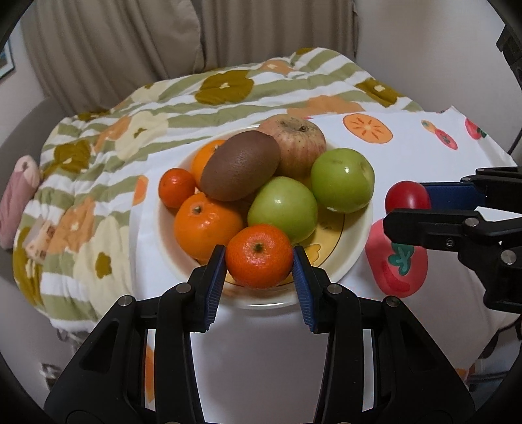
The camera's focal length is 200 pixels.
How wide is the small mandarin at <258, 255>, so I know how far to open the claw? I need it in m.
0.037 m

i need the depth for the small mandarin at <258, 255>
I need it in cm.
9.9 cm

